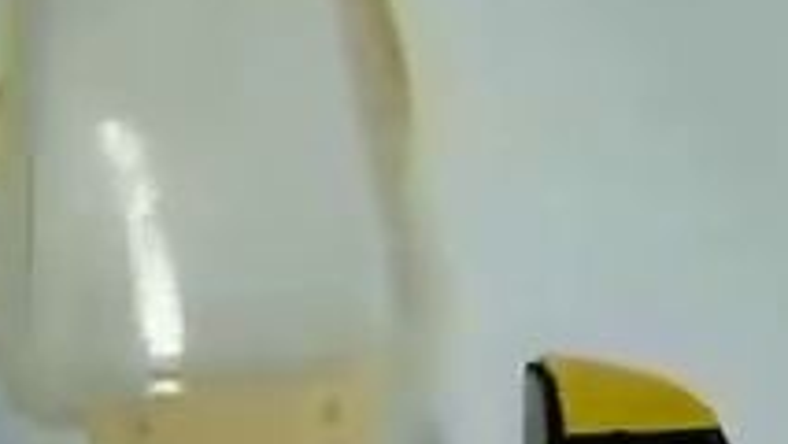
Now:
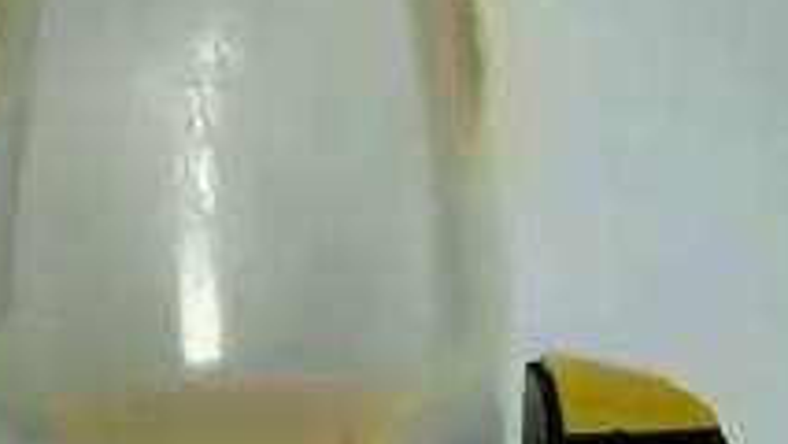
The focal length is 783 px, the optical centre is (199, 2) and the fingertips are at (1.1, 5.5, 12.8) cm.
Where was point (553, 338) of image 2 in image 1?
[545, 337]
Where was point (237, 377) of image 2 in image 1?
[225, 358]
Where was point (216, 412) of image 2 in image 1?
[209, 390]
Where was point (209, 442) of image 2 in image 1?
[204, 415]
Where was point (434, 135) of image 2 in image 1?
[374, 161]
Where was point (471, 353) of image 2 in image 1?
[427, 327]
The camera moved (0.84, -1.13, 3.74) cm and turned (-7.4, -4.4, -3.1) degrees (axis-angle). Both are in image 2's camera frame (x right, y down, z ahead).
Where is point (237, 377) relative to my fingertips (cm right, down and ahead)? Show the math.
In image 1: (225, 358)
Lens distortion: noticeable, but triangulation still works here
Corrected for the turn = (225, 358) rotated by (7.4, 4.4, 3.1) degrees = (267, 246)
Shift in y = 246 - 377 = -131 px
Pixels from centre = 246 - 2 = 244 px
Depth = (focal length * move down - pixels from centre * move ahead) / shift = (783 * (-1.13) - 244 * 3.74) / (-131) = (-884.79 - 912.56) / (-131) = -1797.35 / (-131) = 13.7 cm
Right of the camera: about 0.7 cm
Down from the camera: about 7.2 cm
Offset = (right, down, depth) - fingertips = (0.7, 7.2, 13.7) - (1.1, 5.5, 12.8) = (-0.4, 1.7, 0.9) cm
Is that point where the fingertips would close? maybe
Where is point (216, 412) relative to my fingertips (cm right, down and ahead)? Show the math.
In image 1: (209, 390)
Lens distortion: noticeable, but triangulation still works here
Corrected for the turn = (209, 390) rotated by (7.4, 4.4, 3.1) degrees = (250, 273)
Shift in y = 273 - 412 = -139 px
Pixels from centre = 273 - 2 = 271 px
Depth = (focal length * move down - pixels from centre * move ahead) / shift = (783 * (-1.13) - 271 * 3.74) / (-139) = (-884.79 - 1013.54) / (-139) = -1898.33 / (-139) = 13.7 cm
Right of the camera: about 0.3 cm
Down from the camera: about 8.0 cm
Offset = (right, down, depth) - fingertips = (0.3, 8.0, 13.7) - (1.1, 5.5, 12.8) = (-0.8, 2.5, 0.9) cm
Is that point where the fingertips would close? no
